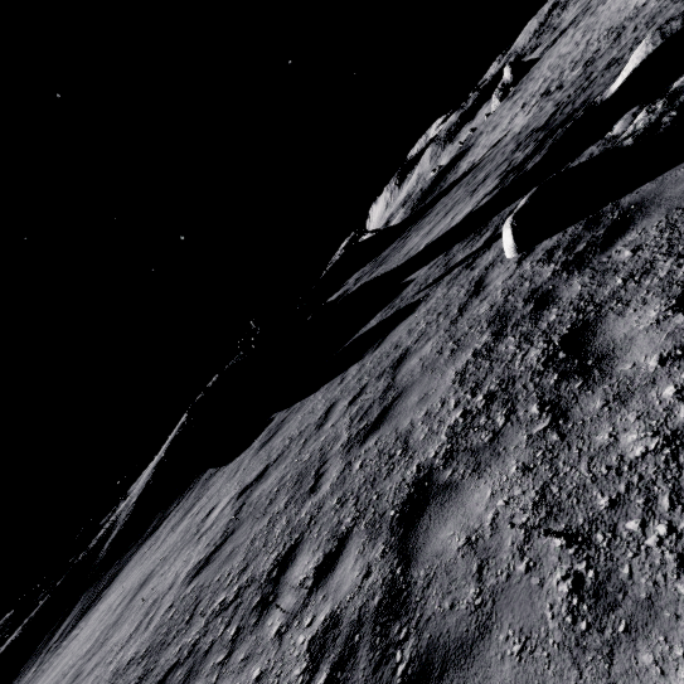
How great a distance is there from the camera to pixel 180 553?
9.35 m

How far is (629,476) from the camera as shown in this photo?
8.20 ft

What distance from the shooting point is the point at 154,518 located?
16.2 metres

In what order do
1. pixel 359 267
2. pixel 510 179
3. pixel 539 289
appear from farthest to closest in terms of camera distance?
pixel 359 267 → pixel 510 179 → pixel 539 289

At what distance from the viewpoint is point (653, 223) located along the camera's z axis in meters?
4.60

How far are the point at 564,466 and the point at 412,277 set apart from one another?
39.7ft

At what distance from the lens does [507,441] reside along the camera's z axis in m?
3.59

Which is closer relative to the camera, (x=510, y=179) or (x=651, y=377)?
(x=651, y=377)

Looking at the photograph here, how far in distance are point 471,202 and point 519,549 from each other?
773 inches

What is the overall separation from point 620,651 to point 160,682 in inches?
218

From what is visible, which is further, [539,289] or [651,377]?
[539,289]

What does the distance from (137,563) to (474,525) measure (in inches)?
525

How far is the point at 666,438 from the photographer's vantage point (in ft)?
8.20

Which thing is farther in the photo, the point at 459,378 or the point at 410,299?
the point at 410,299

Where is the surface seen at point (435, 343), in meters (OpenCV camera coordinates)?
(1.62, 0.00, 7.06)

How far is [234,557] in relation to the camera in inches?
257

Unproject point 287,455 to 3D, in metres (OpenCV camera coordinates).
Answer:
(-1.16, 2.38, 8.72)

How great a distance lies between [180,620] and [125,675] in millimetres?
1152

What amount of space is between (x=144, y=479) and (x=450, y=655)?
24261 millimetres

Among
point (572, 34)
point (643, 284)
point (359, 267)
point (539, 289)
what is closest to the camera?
point (643, 284)

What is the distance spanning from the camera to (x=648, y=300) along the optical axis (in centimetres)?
362

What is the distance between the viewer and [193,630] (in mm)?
5633

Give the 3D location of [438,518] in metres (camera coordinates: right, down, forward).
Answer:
(0.82, 1.48, 3.52)
